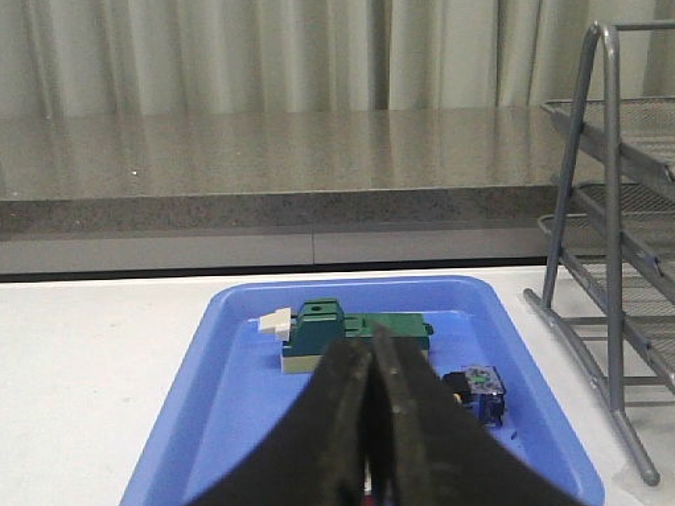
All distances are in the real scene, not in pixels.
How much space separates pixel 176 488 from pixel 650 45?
115.9 centimetres

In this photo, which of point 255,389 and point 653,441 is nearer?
point 653,441

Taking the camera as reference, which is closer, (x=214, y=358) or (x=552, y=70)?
(x=214, y=358)

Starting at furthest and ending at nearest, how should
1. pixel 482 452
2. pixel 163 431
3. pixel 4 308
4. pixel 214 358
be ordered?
pixel 4 308, pixel 214 358, pixel 163 431, pixel 482 452

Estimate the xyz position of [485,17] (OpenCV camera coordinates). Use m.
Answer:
(0.270, -0.430, 1.163)

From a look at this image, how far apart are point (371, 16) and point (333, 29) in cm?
7.9

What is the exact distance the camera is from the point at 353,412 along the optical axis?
0.09m

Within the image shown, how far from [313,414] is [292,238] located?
0.64 m

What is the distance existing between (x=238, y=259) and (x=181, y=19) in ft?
2.18

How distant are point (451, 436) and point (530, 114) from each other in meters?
1.13

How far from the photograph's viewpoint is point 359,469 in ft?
0.30

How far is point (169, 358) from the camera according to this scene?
57.5 centimetres

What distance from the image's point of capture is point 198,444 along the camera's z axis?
451 mm

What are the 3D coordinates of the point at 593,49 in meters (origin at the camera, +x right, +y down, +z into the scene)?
(0.183, -0.145, 0.451)

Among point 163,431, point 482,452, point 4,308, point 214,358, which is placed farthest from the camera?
point 4,308

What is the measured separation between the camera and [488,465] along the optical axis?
0.07 m

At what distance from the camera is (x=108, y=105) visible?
49.46 inches

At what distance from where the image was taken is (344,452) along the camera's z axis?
79 millimetres

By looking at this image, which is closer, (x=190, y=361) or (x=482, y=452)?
(x=482, y=452)

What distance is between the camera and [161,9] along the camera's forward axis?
1.19 metres

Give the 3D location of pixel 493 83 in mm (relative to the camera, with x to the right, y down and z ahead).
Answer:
(298, -323, 1217)

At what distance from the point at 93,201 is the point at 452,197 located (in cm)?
38.8

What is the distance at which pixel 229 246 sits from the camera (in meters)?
0.73
